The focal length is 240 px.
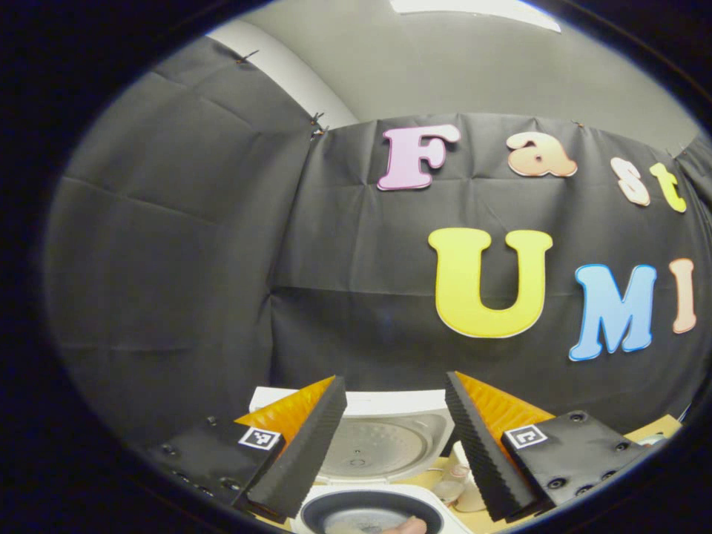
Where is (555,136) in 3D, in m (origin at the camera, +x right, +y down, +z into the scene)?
(0.731, -0.598, 0.529)

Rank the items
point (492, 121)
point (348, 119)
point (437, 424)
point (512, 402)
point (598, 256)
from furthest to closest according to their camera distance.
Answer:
point (348, 119) > point (492, 121) > point (598, 256) > point (437, 424) > point (512, 402)

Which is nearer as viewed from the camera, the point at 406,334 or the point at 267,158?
the point at 406,334

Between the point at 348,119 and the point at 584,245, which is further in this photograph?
the point at 348,119

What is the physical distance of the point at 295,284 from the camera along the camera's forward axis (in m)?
0.81

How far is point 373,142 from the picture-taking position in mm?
898

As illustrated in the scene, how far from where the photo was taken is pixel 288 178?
913 millimetres

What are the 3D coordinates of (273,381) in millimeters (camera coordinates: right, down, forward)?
(-328, 475, 755)

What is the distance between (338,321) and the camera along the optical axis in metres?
0.71

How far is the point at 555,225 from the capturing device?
0.51 metres

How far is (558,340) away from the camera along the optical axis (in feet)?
1.42

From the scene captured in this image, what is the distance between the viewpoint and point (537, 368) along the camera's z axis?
439mm

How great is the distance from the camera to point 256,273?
77.5 centimetres

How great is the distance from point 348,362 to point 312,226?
1.806 ft

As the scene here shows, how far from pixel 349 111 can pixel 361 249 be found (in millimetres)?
2332

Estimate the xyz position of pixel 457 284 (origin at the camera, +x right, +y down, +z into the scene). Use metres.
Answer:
(0.273, 0.054, 0.593)

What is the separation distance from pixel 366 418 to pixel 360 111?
9.474 feet

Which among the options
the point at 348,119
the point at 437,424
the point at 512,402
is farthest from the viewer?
the point at 348,119

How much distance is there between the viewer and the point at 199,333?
0.55 meters

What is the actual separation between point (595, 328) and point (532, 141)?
2.517 feet

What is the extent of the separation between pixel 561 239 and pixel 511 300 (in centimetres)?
27.0

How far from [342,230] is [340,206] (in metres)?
0.12
